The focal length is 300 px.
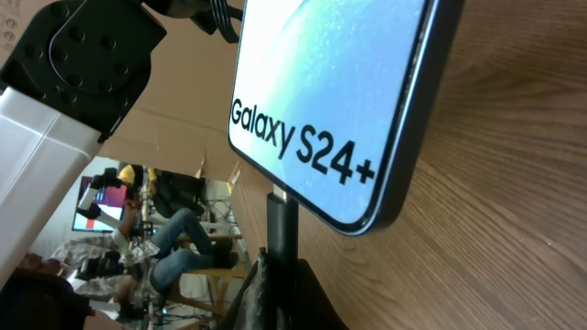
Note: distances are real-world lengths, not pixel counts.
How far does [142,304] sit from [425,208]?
1.933 meters

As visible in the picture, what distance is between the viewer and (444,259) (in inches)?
12.95

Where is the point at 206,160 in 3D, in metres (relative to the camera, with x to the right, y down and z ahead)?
(-0.246, -0.009, 0.870)

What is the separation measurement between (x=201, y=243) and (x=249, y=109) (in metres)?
2.319

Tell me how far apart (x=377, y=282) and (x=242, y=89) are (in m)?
0.376

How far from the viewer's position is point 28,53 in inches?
5.75

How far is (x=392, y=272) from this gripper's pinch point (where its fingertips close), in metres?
0.333

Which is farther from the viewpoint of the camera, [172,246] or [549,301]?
[172,246]

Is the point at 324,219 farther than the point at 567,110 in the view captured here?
No

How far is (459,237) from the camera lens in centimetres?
31.9

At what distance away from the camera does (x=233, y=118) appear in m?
0.105

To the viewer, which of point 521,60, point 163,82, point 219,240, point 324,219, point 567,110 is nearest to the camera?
point 324,219

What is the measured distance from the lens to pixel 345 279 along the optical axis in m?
0.450

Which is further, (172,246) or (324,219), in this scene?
(172,246)

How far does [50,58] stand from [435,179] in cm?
36.8

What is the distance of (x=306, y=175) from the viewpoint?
0.069 metres

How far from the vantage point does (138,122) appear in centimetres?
75.2

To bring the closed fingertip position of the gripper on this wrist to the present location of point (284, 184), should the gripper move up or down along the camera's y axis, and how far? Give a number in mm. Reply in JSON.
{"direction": "up", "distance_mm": 30}

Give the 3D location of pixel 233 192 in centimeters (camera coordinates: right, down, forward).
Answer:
(-17.9, 8.8, 92.8)

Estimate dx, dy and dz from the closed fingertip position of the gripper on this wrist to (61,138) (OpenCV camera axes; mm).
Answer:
(-128, -49, 70)

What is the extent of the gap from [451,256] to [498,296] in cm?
5.5

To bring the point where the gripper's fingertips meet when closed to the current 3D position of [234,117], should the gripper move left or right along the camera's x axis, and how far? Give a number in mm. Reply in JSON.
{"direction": "left", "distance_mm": 20}

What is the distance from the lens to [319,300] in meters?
0.066

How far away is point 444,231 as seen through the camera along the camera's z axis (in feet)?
1.100

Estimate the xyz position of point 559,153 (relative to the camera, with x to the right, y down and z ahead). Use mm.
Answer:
(237, -9, 261)

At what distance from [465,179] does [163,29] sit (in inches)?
12.70

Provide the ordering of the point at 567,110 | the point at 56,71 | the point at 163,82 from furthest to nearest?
the point at 163,82, the point at 567,110, the point at 56,71
